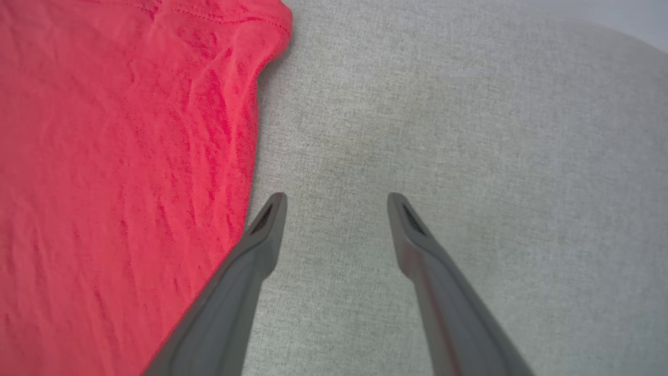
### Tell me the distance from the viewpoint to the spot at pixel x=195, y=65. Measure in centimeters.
Around 15.9 cm.

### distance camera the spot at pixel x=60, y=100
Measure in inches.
Close to 6.1 in.

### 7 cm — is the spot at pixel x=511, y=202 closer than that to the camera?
No

